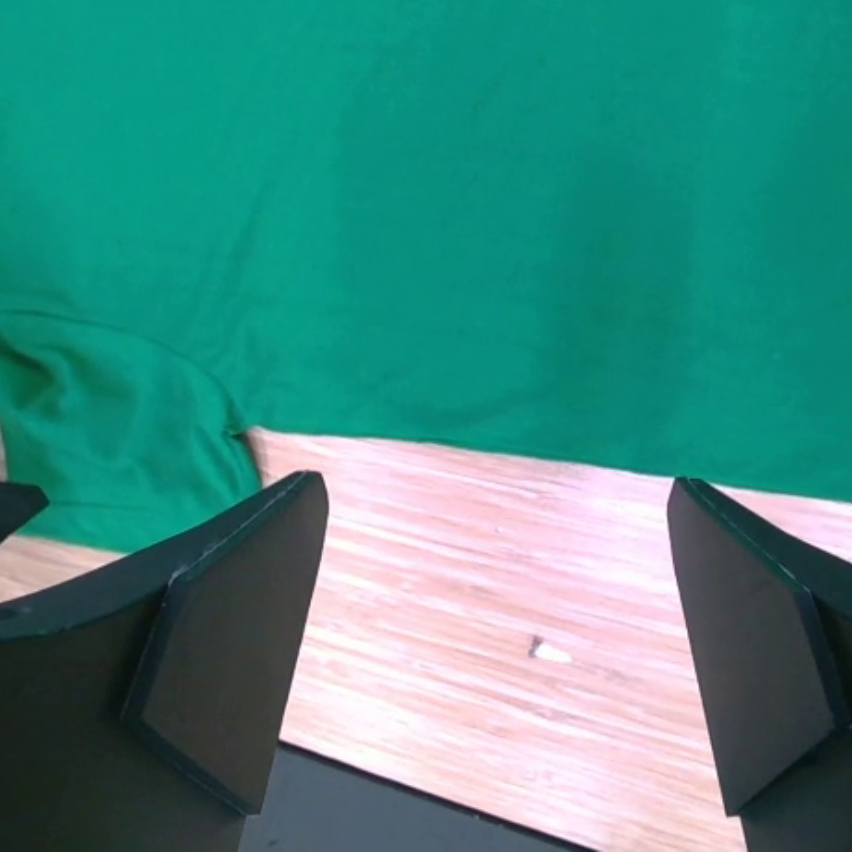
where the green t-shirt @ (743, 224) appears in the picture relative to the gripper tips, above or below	Above.
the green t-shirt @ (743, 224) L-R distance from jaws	Right by 90 mm.
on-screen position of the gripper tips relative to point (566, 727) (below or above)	Above.
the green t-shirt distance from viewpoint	266 mm.
